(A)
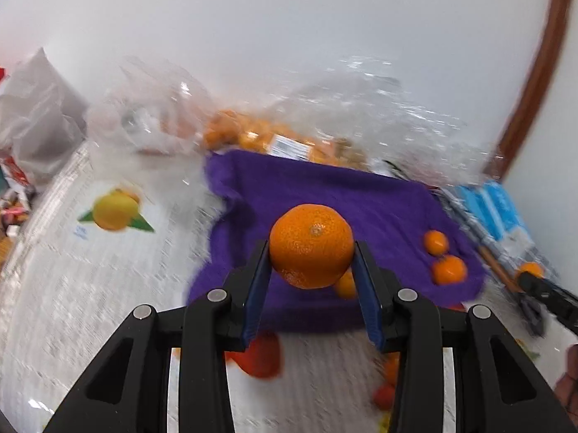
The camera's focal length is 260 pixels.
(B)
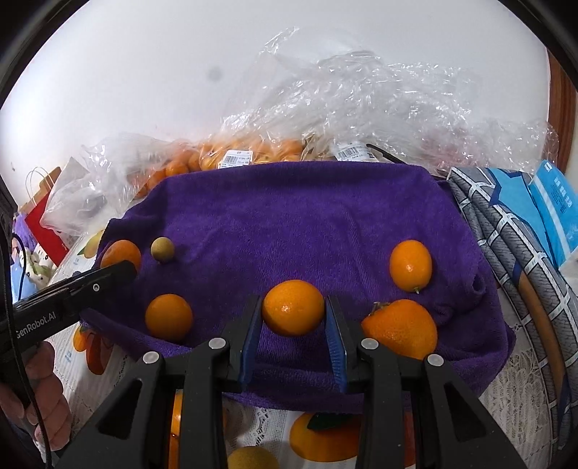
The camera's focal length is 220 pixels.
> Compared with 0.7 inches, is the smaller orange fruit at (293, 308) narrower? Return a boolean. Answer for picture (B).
False
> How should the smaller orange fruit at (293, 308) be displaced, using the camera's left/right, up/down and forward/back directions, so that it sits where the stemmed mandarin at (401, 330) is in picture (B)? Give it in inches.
right: 2, down: 0 and back: 0
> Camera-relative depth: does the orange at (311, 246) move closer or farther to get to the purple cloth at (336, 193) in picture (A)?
farther
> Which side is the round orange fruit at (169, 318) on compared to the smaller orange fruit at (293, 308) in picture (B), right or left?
left
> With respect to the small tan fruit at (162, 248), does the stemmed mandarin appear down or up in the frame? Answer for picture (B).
down
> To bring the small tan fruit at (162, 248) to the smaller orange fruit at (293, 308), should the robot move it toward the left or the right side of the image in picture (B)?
right
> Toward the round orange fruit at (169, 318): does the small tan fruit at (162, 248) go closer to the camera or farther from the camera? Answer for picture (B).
closer
